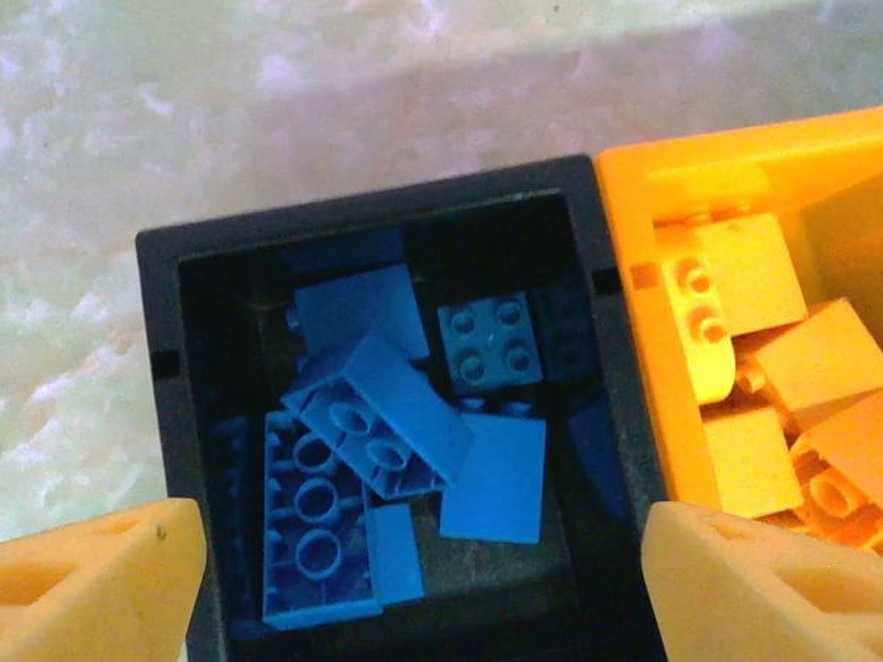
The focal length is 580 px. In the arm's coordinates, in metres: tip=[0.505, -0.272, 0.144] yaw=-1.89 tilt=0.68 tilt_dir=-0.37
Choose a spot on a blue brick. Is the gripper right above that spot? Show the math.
Blue brick: pixel (360, 395)
Going straight down, the gripper lands at: (415, 460)
Gap right in the picture ≈ -0.016 m
Gap up in the picture ≈ 0.018 m
Picture right, in the arm's axes = (cos(yaw), sin(yaw)) = (cos(-1.89), sin(-1.89)) = (-0.314, -0.949)
Picture up, in the arm's axes = (-sin(yaw), cos(yaw)) = (0.949, -0.314)
Move = gap right × picture right + gap up × picture up = -0.016 × (-0.314, -0.949) + 0.018 × (0.949, -0.314) = (0.022, 0.010) m
New position = tip + move = (0.505, -0.272) + (0.022, 0.010) = (0.527, -0.262) m
Distance to move = √(0.022² + 0.010²) = 0.024 m
Lined up (within 0.02 m)? 0.024 ≥ 0.02, so no
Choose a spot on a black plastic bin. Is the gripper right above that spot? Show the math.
Black plastic bin: pixel (557, 599)
Going straight down, the gripper lands at: (415, 460)
Gap right in the picture ≈ 0.053 m
Gap up in the picture ≈ -0.053 m
Picture right, in the arm's axes = (cos(yaw), sin(yaw)) = (cos(-1.89), sin(-1.89)) = (-0.314, -0.949)
Picture up, in the arm's axes = (-sin(yaw), cos(yaw)) = (0.949, -0.314)
Move = gap right × picture right + gap up × picture up = 0.053 × (-0.314, -0.949) + (-0.053) × (0.949, -0.314) = (-0.067, -0.034) m
New position = tip + move = (0.505, -0.272) + (-0.067, -0.034) = (0.438, -0.306) m
Distance to move = √((-0.067)² + (-0.034)²) = 0.075 m
Lined up (within 0.02 m)? 0.075 ≥ 0.02, so no
